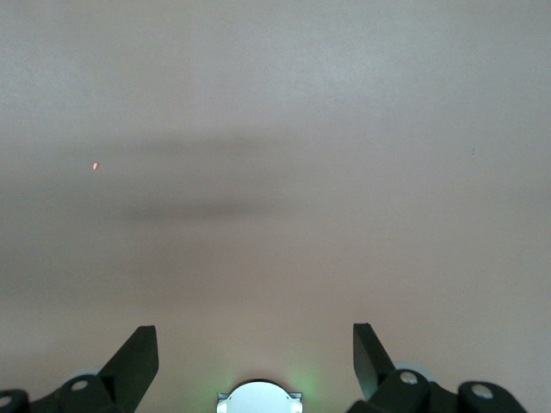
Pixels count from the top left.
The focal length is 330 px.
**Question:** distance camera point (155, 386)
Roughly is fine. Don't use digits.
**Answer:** seventy-three centimetres

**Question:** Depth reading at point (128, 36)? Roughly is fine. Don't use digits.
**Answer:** fifty-one centimetres

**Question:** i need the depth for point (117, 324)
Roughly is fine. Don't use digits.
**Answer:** sixty-eight centimetres

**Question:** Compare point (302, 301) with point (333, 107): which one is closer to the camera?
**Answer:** point (333, 107)

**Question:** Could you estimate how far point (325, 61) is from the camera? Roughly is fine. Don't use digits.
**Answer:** fifty-two centimetres

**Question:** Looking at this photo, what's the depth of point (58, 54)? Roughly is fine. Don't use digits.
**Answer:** fifty-two centimetres

